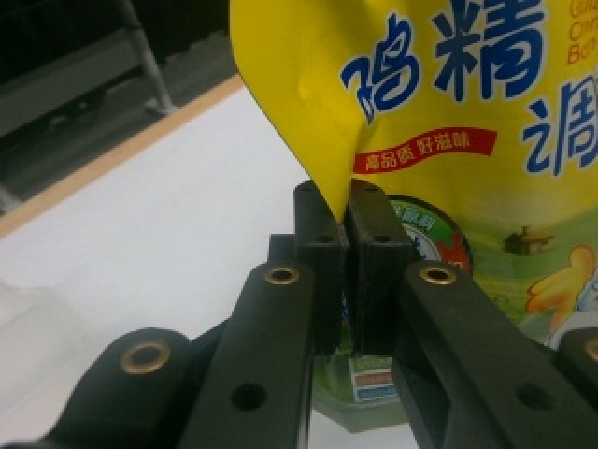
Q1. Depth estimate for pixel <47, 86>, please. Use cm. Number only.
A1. 156.7

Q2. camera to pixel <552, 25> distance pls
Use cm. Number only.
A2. 8.9

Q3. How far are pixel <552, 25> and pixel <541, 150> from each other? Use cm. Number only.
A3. 2.8

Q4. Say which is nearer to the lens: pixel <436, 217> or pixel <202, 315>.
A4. pixel <436, 217>

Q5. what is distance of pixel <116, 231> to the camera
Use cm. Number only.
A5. 35.4

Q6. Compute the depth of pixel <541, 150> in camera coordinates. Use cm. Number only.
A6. 9.2

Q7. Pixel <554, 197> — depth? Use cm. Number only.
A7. 9.5

